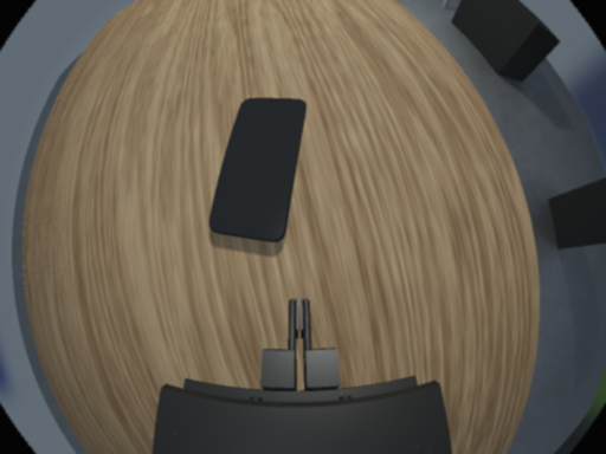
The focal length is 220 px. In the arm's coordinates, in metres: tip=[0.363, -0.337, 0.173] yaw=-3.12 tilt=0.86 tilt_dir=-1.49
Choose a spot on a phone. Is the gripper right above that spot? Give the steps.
Phone: pixel (259, 170)
Spot straight below the gripper: (305, 286)
Gap right in the picture ≈ -0.043 m
Gap up in the picture ≈ 0.109 m
Picture right, in the arm's axes = (cos(yaw), sin(yaw)) = (cos(-3.12), sin(-3.12)) = (-1.000, -0.022)
Picture up, in the arm's axes = (-sin(yaw), cos(yaw)) = (0.022, -1.000)
Move = gap right * picture right + gap up * picture up = -0.043 * (-1.000, -0.022) + 0.109 * (0.022, -1.000) = (0.045, -0.108) m
New position = tip + move = (0.363, -0.337) + (0.045, -0.108) = (0.408, -0.445) m
Distance to move = sqrt(0.045^2 + (-0.108)^2) = 0.117 m
Lined up (within 0.02 m)? 0.117 >= 0.02, so no
